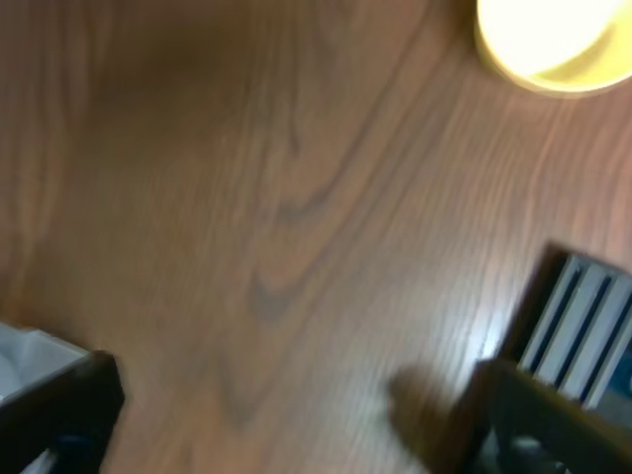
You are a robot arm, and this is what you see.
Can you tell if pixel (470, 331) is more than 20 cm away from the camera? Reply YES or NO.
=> YES.
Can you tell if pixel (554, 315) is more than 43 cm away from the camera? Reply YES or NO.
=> NO.
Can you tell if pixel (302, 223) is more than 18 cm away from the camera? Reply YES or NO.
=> YES.
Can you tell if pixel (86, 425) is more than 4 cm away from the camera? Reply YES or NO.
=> YES.
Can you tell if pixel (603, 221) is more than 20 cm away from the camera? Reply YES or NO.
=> YES.
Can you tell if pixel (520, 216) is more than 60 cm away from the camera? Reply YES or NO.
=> NO.
